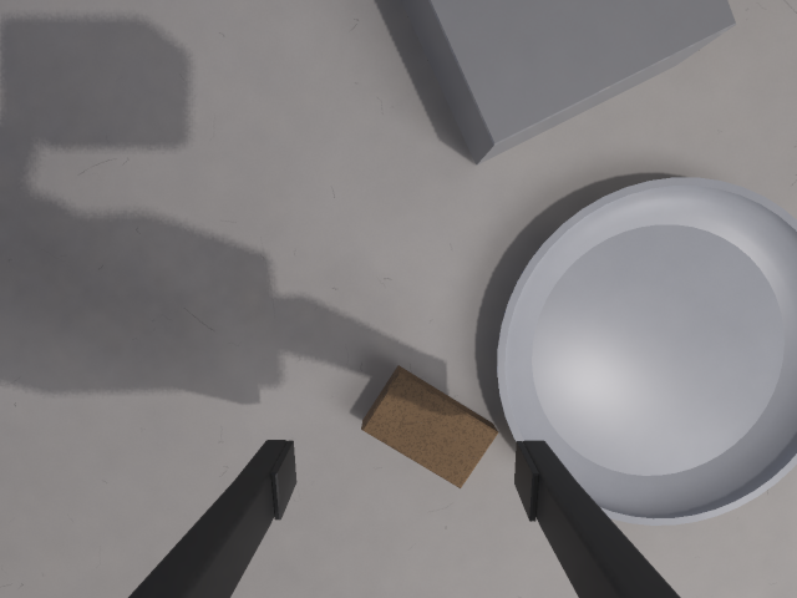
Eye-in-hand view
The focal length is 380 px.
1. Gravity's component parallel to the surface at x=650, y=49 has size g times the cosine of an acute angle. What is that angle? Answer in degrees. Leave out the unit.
90
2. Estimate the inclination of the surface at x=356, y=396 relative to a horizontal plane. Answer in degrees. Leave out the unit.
0
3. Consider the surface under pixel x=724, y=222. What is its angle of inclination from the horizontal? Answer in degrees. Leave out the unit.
20
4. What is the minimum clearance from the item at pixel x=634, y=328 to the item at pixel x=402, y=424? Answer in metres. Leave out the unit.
0.005
